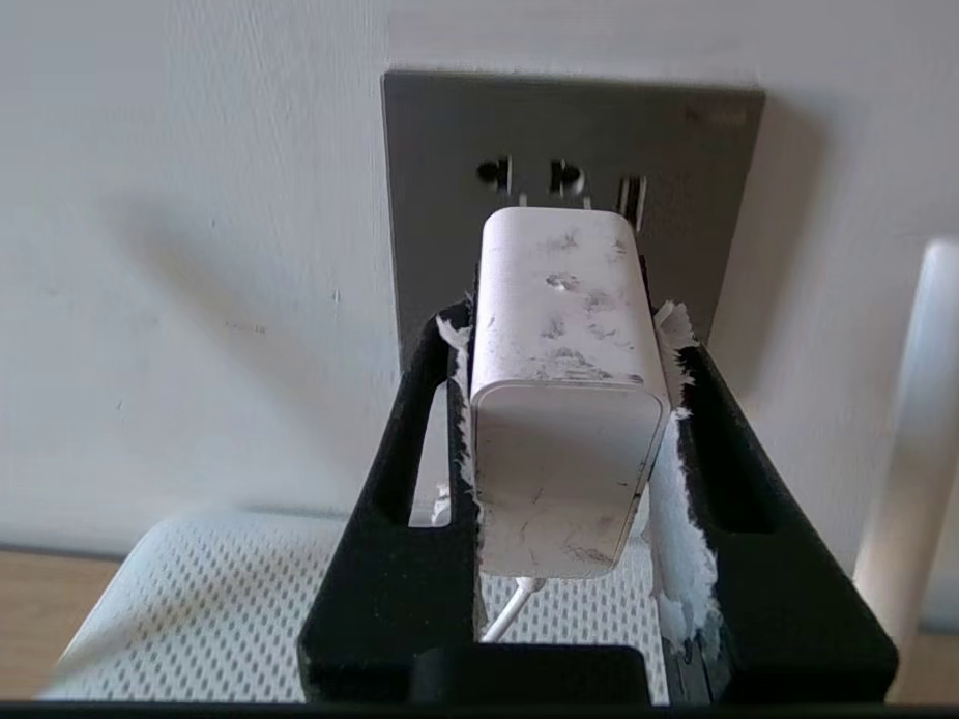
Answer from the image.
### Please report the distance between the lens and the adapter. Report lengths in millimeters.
96

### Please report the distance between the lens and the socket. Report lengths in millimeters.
172

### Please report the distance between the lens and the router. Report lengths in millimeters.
222

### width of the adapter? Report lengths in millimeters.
29

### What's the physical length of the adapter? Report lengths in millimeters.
68

